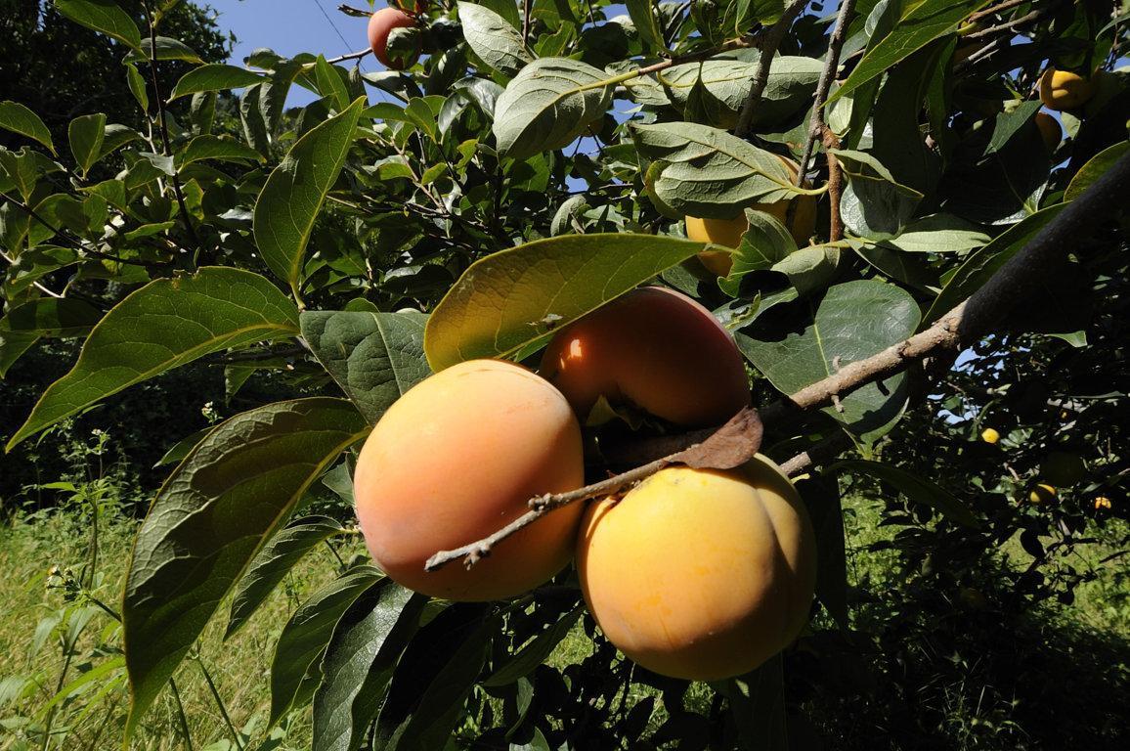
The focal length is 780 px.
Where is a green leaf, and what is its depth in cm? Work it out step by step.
Position in the image: (220, 527)
Edge pixels: (125, 734), (312, 398)
Size in pixels = √((312 − 125)² + (734 − 398)²) = 385 px
True size ≈ 12.1 cm
Depth = focal length × true size / size in pixels = 780 × 12.1 / 385 = 24.5 cm
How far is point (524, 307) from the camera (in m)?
0.250
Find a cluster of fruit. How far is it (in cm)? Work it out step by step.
Position in the image: (629, 546)
Edge pixels: (384, 417), (815, 565)
Size in pixels = √((815 − 384)² + (565 − 417)²) = 456 px
True size ≈ 13.8 cm
Depth = focal length × true size / size in pixels = 780 × 13.8 / 456 = 23.6 cm
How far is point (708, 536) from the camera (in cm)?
22.6
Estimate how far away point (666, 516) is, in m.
0.227
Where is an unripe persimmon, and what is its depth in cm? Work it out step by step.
Position in the image: (469, 479)
Edge pixels: (408, 586), (533, 374)
Size in pixels = √((533 − 408)² + (586 − 374)²) = 246 px
True size ≈ 7.5 cm
Depth = focal length × true size / size in pixels = 780 × 7.5 / 246 = 23.8 cm
